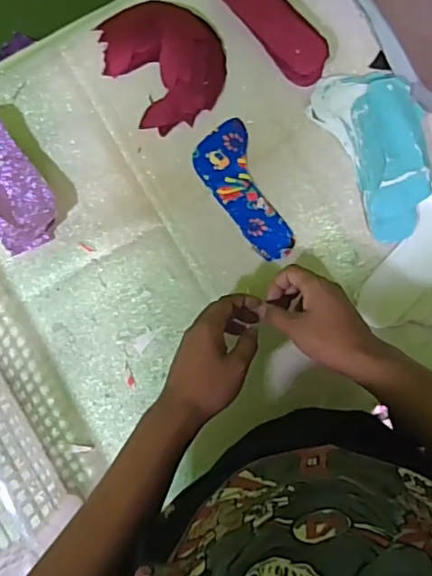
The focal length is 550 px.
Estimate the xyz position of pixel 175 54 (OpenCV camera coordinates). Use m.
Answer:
(-0.048, -0.285, 0.661)

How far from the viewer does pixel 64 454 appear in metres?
0.70

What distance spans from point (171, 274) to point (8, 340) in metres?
0.22

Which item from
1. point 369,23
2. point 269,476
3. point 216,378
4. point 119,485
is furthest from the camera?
point 369,23

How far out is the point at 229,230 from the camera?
2.256 feet

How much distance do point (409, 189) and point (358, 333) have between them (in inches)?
8.37

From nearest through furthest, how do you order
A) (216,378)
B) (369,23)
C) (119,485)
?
1. (119,485)
2. (216,378)
3. (369,23)

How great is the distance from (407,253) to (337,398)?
0.19 m

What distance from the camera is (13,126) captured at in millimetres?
690

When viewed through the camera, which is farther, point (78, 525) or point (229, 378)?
point (229, 378)

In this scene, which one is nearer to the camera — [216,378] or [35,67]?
[216,378]

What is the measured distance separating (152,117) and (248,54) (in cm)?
14.3

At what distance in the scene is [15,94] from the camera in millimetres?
694

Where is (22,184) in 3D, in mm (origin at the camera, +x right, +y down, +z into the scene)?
(-232, -126, 663)

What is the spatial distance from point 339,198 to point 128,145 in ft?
0.90

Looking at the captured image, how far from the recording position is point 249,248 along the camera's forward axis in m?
0.69

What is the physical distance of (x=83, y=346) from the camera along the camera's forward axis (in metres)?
0.70

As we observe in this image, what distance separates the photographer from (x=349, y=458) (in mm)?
428

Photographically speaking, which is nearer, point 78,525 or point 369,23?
point 78,525

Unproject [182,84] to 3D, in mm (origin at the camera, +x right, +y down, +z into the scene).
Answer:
(-41, -251, 668)

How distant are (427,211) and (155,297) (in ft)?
1.15

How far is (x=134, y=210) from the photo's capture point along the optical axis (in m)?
0.69

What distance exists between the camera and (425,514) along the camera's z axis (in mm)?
357
